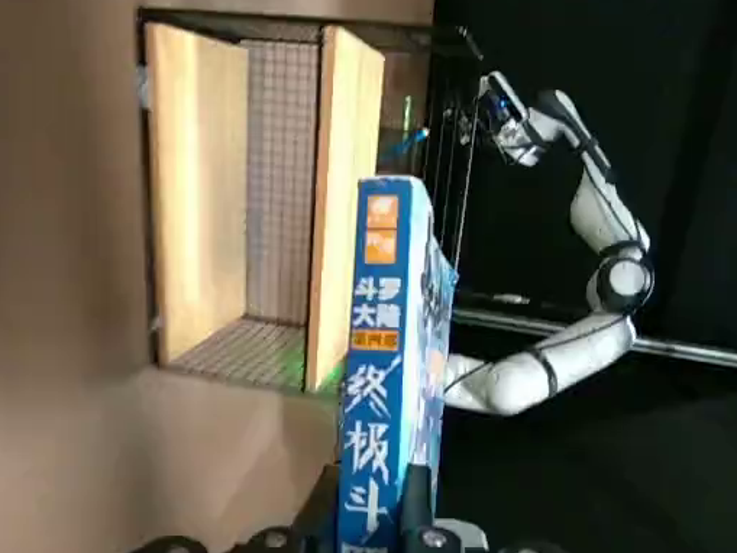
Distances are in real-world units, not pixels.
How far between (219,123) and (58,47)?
0.179 metres

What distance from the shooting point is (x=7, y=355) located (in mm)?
365

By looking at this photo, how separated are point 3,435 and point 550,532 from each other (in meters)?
1.045

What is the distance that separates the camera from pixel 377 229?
128 mm

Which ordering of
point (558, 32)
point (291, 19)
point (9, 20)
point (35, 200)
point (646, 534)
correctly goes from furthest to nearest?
point (558, 32) → point (646, 534) → point (291, 19) → point (35, 200) → point (9, 20)

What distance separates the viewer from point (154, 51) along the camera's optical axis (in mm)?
449

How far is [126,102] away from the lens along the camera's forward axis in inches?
17.38

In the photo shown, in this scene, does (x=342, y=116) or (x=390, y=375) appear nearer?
(x=390, y=375)

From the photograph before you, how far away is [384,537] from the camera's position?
12.1 cm

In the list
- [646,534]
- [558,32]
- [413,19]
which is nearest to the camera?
[646,534]

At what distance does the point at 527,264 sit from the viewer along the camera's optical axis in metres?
1.606

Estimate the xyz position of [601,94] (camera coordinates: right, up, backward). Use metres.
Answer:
(0.610, 0.475, -1.457)

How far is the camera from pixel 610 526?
110.8 centimetres

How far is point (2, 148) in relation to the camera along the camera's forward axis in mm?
346

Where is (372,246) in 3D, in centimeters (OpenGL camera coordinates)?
(0.1, 0.7, -12.8)

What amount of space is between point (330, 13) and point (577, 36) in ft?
2.859

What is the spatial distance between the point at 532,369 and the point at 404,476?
1.040m

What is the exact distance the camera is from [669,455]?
1284 mm

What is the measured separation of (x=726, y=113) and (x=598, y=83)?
334 mm

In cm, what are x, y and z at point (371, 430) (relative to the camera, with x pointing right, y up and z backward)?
(0.1, -3.4, -12.4)

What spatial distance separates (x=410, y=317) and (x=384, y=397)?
0.062 ft

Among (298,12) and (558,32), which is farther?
(558,32)

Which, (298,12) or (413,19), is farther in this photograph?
(413,19)
